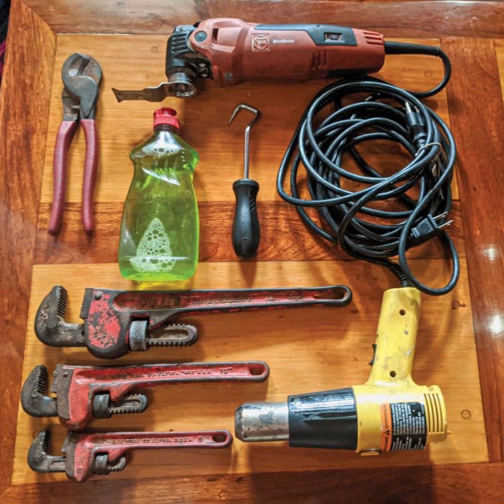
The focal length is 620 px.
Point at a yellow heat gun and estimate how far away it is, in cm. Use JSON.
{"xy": [363, 403], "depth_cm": 61.3}
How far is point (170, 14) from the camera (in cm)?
78.2
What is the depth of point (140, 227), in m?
0.69
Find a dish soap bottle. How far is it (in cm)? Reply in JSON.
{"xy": [161, 207], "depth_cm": 70.2}
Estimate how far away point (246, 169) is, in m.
0.72
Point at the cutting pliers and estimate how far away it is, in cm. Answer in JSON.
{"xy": [75, 113], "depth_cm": 73.2}
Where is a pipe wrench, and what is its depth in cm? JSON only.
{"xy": [157, 315], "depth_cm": 66.2}
